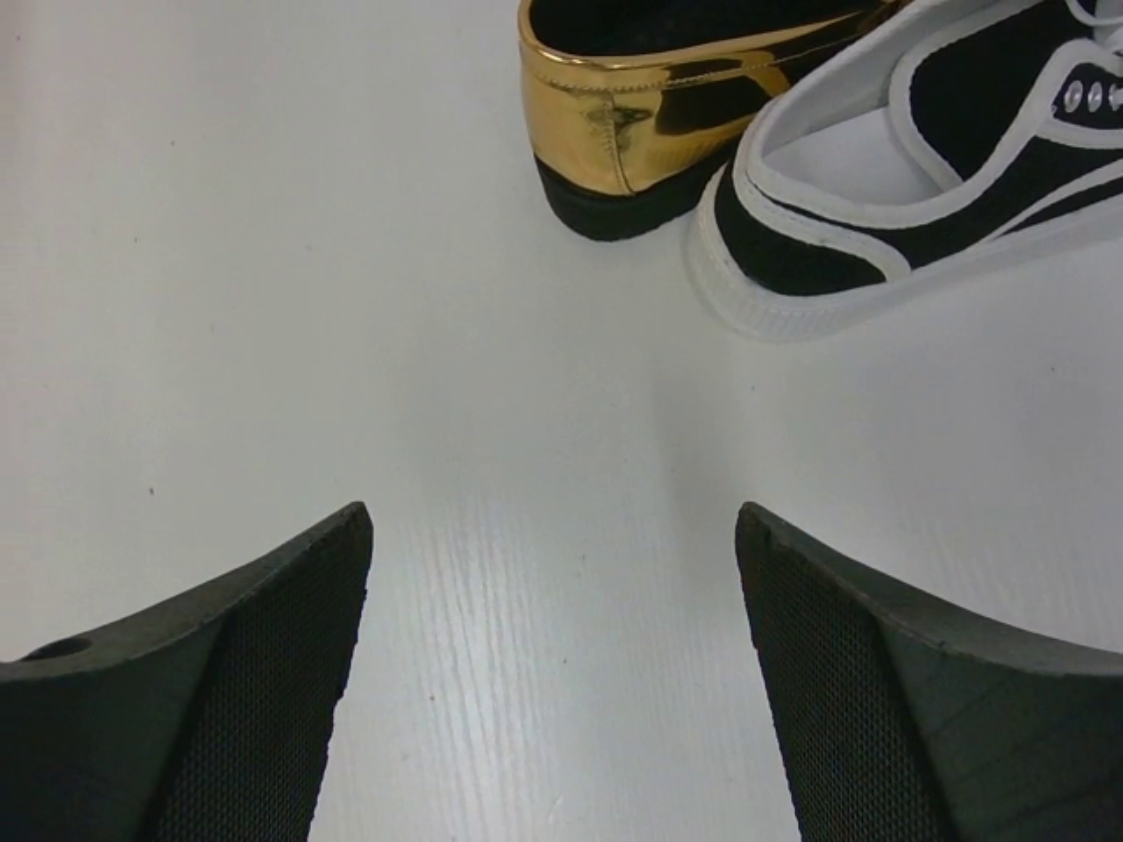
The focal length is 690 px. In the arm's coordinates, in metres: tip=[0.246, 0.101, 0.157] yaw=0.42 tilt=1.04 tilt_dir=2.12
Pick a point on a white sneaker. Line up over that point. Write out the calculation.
White sneaker: pixel (913, 176)
Spot straight below the gripper: (629, 525)
Offset right in the picture ≈ 0.114 m
Offset up in the picture ≈ 0.127 m
Picture right, in the arm's axes = (cos(yaw), sin(yaw)) = (cos(0.42), sin(0.42)) = (0.913, 0.408)
Picture up, in the arm's axes = (-sin(yaw), cos(yaw)) = (-0.408, 0.913)
Move = offset right * picture right + offset up * picture up = 0.114 * (0.913, 0.408) + 0.127 * (-0.408, 0.913) = (0.052, 0.162) m
Target = tip + move = (0.246, 0.101) + (0.052, 0.162) = (0.298, 0.263) m
Distance to move = sqrt(0.052^2 + 0.162^2) = 0.170 m
Lined up before the move (within 0.02 m)? 0.170 >= 0.02, so no
